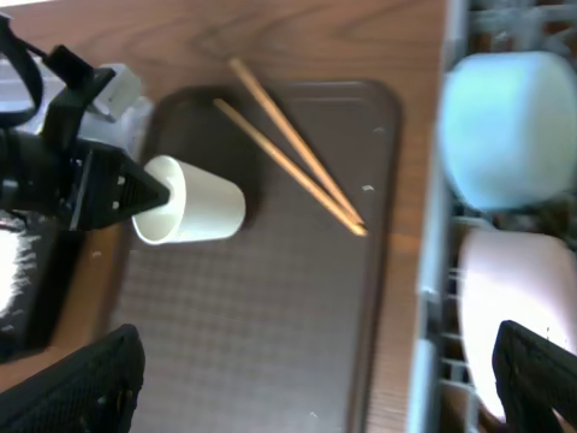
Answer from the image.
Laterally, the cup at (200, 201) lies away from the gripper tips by 10.0 centimetres to the left.
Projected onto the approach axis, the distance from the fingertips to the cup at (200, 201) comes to 24.9 centimetres.
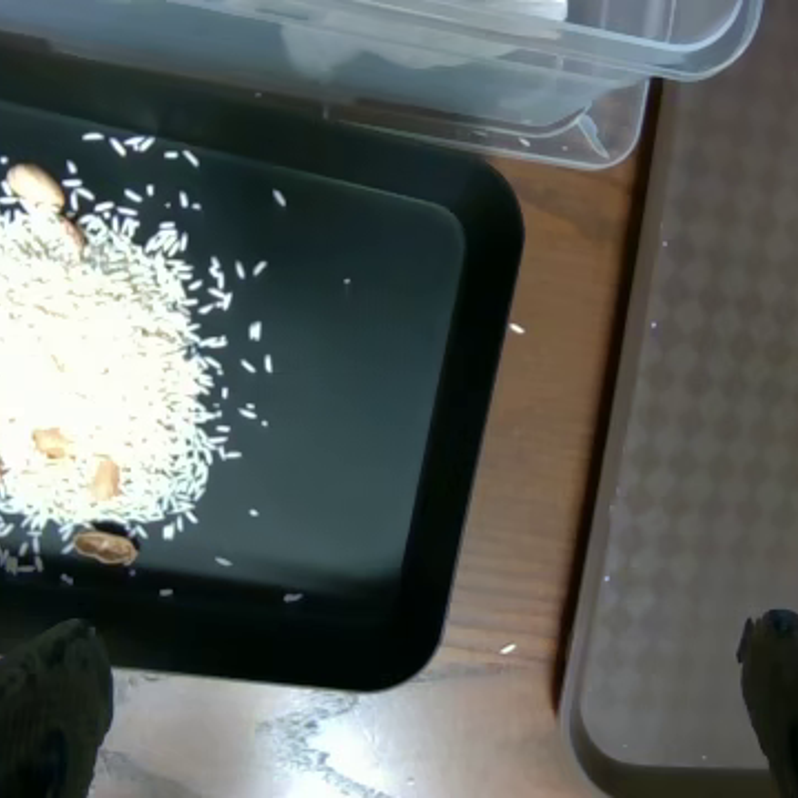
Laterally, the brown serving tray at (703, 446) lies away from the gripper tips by 12.1 centimetres to the right.
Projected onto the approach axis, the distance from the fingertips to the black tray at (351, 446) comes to 17.2 centimetres.
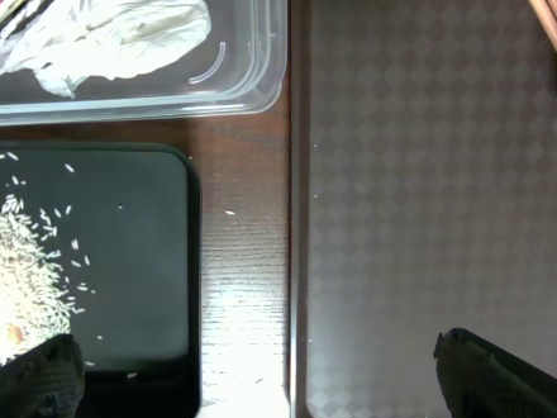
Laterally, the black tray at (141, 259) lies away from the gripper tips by 7.5 centimetres to the left.
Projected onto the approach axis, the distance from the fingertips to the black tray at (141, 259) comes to 15.9 centimetres.
